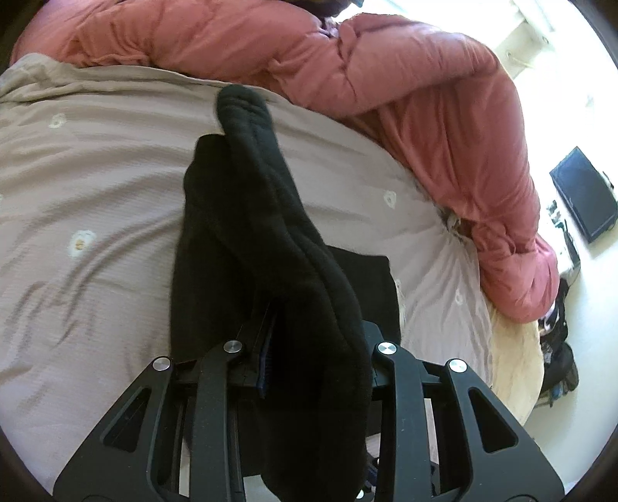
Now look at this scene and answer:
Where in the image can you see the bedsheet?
(97, 185)

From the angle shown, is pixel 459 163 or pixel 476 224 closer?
pixel 459 163

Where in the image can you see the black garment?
(270,239)

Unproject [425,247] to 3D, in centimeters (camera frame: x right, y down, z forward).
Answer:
(21.8, 0.2, 40.6)

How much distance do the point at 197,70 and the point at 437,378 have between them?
0.459 metres

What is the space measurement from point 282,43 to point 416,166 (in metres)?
0.370

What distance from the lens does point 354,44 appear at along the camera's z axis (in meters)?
0.307

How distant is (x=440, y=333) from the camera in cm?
32.0

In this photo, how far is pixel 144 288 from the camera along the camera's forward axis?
172mm

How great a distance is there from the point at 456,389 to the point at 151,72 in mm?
477

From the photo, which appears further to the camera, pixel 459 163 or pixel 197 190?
pixel 459 163

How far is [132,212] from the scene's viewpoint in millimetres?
191

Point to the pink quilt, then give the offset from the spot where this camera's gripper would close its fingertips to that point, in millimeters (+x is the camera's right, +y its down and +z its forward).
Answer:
[386,77], offset (133, -320, 182)

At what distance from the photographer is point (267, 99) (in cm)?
34.6

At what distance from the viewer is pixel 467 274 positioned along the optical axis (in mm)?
448

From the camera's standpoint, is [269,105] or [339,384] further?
[269,105]

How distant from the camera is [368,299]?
25.0 cm

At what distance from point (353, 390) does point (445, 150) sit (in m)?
0.500

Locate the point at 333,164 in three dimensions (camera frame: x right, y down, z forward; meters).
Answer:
(0.043, -0.139, 0.384)

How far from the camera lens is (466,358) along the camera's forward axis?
1.047ft
